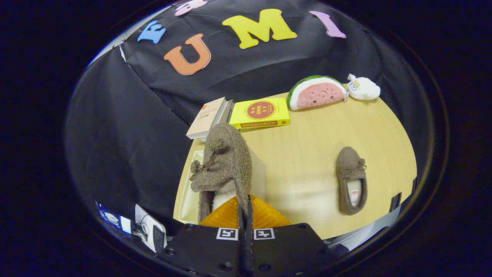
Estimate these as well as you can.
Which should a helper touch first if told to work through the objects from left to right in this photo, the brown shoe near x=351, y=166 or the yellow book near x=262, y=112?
The yellow book.
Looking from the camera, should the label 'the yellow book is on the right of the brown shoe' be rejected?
Yes.
